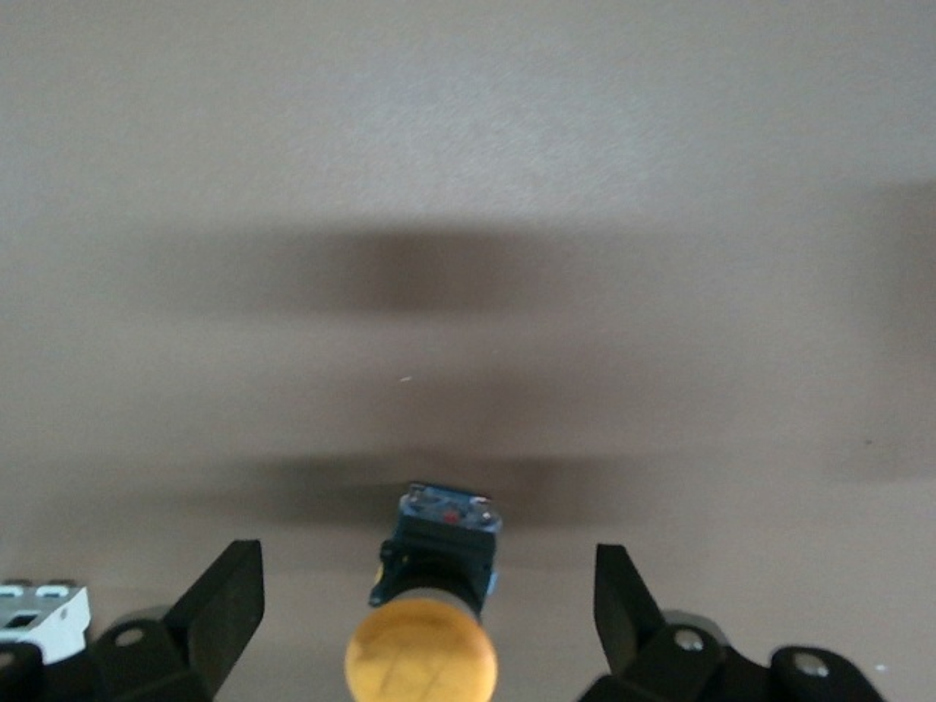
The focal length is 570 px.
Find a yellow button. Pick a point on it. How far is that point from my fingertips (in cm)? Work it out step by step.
Where the fingertips would meet: at (434, 559), depth ≈ 16.4 cm
Yellow button: at (423, 654), depth ≈ 14.1 cm
Forward = object depth - fingertip depth = 14.1 - 16.4 = -2.3 cm
Right of the fingertips ≈ -0.1 cm
Down from the fingertips ≈ 1.6 cm
Straight-line distance = sqrt(forward^2 + right^2 + down^2) = sqrt((-2.3)^2 + (-0.1)^2 + 1.6^2) = 2.8 cm
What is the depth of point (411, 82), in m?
0.18
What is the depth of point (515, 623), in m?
0.23
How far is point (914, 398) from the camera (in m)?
0.21
